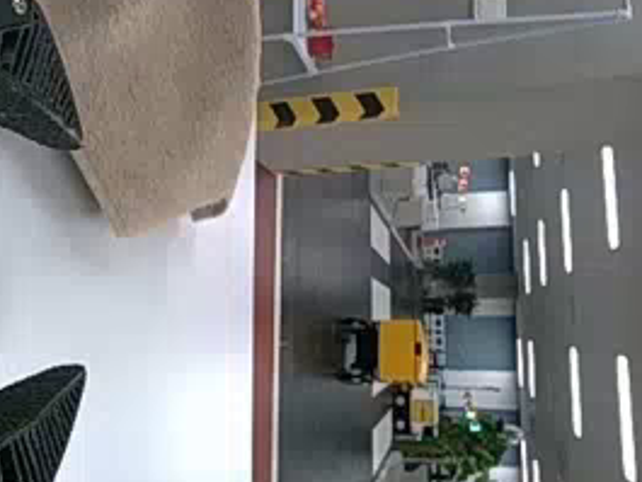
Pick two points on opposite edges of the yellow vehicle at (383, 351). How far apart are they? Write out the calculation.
Actual size: about 51.0 cm
Opposite edges: (383, 323), (383, 381)
Apparent size = 381 - 323 = 58 px
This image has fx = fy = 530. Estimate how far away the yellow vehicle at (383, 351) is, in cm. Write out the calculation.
Distance from the camera = focal length * actual size / apparent size = 530 * 51.0 / 58 = 466.0 cm
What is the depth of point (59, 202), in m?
0.280
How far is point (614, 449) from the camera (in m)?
5.973
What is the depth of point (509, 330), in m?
13.049
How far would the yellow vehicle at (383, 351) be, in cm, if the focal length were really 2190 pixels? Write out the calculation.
Distance from the camera = focal length * actual size / apparent size = 2190 * 51.0 / 58 = 1925.7 cm
